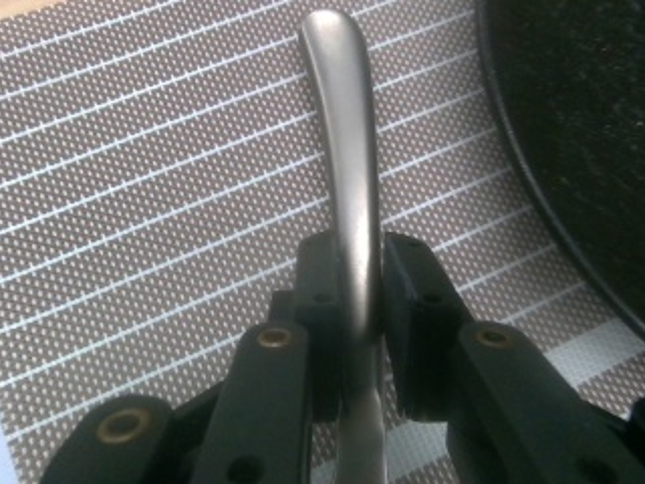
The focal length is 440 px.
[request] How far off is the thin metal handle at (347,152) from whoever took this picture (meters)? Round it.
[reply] 0.10
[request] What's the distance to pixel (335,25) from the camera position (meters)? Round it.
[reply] 0.11
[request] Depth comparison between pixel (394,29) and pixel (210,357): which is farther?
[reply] pixel (394,29)
